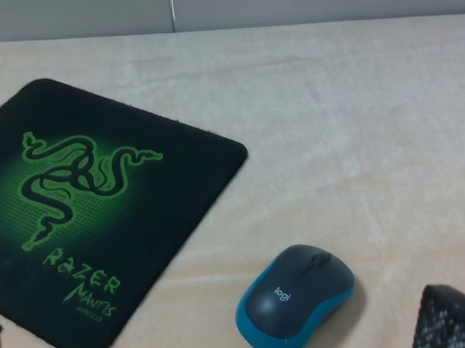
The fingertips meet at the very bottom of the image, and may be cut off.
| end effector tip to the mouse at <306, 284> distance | 27 centimetres |
